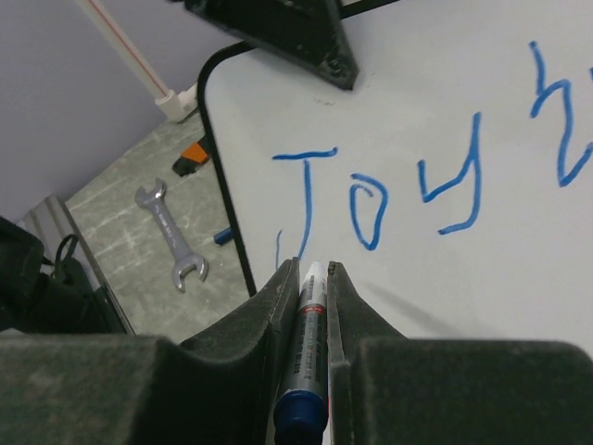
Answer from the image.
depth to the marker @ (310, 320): 10.6 cm.
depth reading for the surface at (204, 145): 60.4 cm.
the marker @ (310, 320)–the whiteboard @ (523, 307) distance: 14.0 cm.
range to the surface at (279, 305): 10.3 cm.
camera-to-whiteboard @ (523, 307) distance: 19.2 cm.
